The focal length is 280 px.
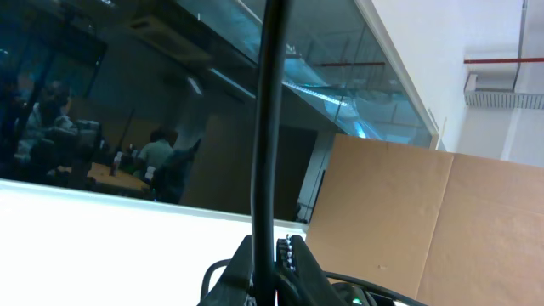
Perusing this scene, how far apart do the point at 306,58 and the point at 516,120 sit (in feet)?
10.183

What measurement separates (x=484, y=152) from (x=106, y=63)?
12.363 feet

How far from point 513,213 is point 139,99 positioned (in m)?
0.975

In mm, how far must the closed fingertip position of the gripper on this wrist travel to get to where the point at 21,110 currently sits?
538

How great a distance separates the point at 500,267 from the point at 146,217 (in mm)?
902

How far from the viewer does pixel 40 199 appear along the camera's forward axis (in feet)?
1.472

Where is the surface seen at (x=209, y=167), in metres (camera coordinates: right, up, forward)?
(-0.173, -0.039, 0.739)

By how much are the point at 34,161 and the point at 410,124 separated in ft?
7.680

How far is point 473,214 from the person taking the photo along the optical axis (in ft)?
2.573

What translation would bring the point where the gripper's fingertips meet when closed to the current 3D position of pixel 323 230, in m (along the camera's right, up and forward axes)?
(0.185, -0.256, 0.940)

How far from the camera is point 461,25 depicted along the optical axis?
7.591 feet

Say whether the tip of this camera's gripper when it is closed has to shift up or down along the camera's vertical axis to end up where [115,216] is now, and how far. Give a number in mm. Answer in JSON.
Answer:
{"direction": "down", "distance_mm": 91}

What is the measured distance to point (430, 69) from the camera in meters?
1.857

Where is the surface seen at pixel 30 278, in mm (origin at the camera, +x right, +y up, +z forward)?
(-406, -208, 455)

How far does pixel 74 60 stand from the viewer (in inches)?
18.82

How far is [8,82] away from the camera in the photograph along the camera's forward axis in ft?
1.378

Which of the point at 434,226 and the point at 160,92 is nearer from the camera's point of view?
the point at 160,92

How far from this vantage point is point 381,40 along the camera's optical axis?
1272mm

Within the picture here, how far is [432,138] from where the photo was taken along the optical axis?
2.550 metres

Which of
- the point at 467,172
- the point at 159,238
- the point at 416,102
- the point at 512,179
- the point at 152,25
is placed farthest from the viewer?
the point at 416,102

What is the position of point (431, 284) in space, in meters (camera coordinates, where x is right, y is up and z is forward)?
(0.466, -0.388, 0.810)

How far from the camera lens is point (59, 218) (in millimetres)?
472

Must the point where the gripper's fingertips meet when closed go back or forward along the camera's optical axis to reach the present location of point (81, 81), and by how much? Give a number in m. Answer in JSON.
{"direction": "forward", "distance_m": 0.396}

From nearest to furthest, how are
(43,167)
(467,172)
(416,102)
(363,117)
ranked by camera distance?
1. (43,167)
2. (467,172)
3. (363,117)
4. (416,102)

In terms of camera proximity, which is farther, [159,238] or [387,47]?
[387,47]

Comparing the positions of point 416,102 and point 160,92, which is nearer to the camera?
point 160,92

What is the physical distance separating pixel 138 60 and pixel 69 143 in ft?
0.670
